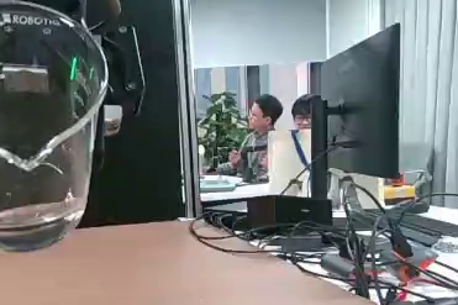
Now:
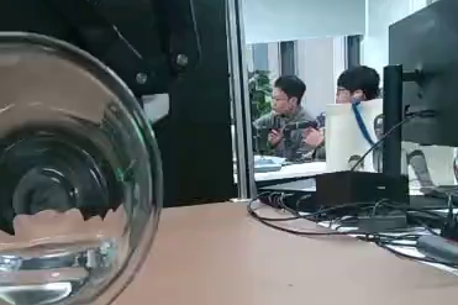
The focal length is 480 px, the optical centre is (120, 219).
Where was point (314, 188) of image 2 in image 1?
[246, 210]
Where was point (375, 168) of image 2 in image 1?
[307, 192]
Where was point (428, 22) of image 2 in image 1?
[349, 63]
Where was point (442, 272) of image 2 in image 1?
[335, 286]
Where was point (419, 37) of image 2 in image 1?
[342, 75]
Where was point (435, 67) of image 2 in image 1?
[354, 103]
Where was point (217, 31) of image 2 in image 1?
[167, 62]
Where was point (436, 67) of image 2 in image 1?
[355, 103]
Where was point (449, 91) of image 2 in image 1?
[365, 126]
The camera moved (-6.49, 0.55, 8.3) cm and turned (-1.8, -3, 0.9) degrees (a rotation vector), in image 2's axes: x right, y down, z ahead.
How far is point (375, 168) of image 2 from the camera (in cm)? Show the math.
Same point in image 1: (307, 192)
Lens distortion: small
Corrected for the turn = (307, 192) rotated by (1.8, 3, -0.9) degrees = (336, 173)
Shift in x = 336 - 375 = -39 px
Pixels from centre = 336 - 120 = 216 px
Depth = (focal length * move right - pixels from centre * move ahead) / shift = (480 * (-6.49) - 216 * 8.3) / (-39) = (-3115.2 - 1792.8) / (-39) = -4908 / (-39) = 125.8 cm
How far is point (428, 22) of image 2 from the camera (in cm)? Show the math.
Same point in image 1: (349, 63)
Lens distortion: too large to triangulate
Depth by eye: about 107.1 cm
